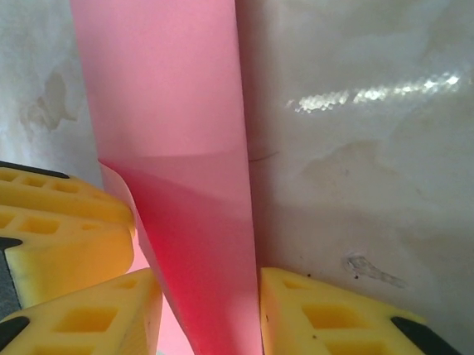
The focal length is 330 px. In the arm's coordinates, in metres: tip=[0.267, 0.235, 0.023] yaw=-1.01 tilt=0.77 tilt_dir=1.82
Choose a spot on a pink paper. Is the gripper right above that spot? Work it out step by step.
Pink paper: pixel (156, 20)
Spot straight below the gripper: (236, 266)
Error right in the image ~ -0.033 m
Error up in the image ~ 0.076 m
Image right, in the arm's axes = (cos(yaw), sin(yaw)) = (cos(-1.01), sin(-1.01)) = (0.532, -0.847)
Image up, in the arm's axes = (-sin(yaw), cos(yaw)) = (0.847, 0.532)
Move = error right * image right + error up * image up = -0.033 * (0.532, -0.847) + 0.076 * (0.847, 0.532) = (0.047, 0.068) m
New position = tip + move = (0.267, 0.235) + (0.047, 0.068) = (0.314, 0.303) m
Distance to move = sqrt(0.047**2 + 0.068**2) = 0.083 m
Lined up (within 0.02 m)? 0.083 >= 0.02, so no
